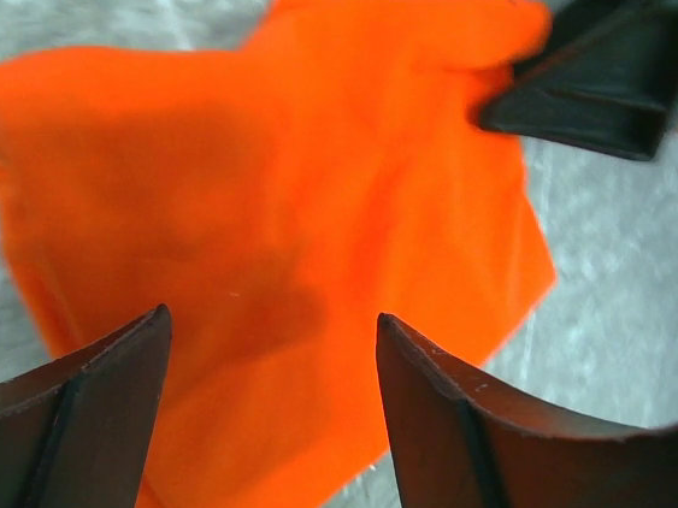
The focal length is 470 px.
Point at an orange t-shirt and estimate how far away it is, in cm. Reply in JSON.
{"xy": [269, 214], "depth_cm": 18.8}
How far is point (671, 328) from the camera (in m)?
0.471
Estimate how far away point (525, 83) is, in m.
0.221
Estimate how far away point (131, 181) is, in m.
0.160
